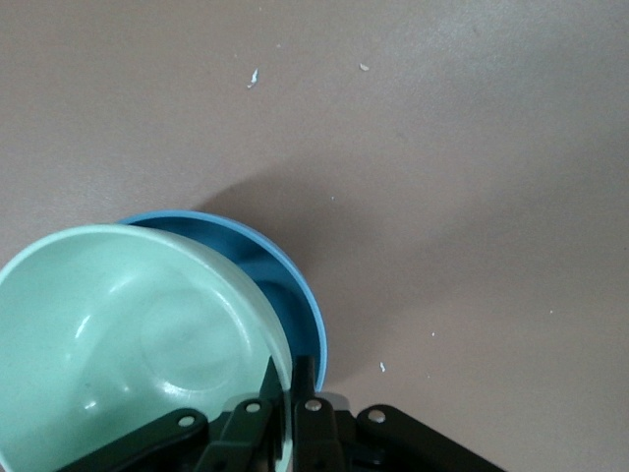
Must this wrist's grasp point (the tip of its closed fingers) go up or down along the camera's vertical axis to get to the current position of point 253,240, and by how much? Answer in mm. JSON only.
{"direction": "up", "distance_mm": 58}

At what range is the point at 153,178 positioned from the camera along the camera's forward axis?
214 millimetres

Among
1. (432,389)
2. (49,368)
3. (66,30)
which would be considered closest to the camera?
(49,368)

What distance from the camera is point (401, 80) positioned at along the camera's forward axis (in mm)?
198

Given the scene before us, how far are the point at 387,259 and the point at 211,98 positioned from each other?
5.16 inches

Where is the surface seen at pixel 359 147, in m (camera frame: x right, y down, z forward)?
(0.023, -0.049, 0.206)

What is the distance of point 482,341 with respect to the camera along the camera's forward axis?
0.752 feet

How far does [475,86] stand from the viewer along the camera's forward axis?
197 mm

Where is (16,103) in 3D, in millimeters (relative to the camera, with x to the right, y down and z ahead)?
(-165, -73, 207)

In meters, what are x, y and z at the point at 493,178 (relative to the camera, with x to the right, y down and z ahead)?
(0.097, -0.032, 0.208)

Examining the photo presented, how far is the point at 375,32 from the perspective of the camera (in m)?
0.19

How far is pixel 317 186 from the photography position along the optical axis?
8.33 inches

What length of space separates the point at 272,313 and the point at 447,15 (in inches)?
6.68

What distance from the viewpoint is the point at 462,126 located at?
0.663ft

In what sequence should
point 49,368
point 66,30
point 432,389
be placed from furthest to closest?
point 432,389, point 66,30, point 49,368

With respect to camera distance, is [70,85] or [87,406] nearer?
[87,406]

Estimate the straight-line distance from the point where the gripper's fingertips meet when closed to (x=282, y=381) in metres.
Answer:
0.03

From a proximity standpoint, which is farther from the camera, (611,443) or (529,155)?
(611,443)

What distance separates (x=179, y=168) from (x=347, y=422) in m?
0.16

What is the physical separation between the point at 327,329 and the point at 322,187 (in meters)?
0.09

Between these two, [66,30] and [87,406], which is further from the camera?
[66,30]

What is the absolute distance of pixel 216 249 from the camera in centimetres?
20.9

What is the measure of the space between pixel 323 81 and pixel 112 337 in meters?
0.17

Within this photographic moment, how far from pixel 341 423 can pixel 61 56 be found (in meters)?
0.23

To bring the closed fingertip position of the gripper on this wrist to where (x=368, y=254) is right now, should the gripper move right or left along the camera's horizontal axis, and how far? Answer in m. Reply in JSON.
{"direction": "right", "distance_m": 0.040}

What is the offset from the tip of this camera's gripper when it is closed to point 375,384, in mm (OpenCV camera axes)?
(48, 33, 74)

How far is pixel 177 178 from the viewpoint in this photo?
21.3 cm
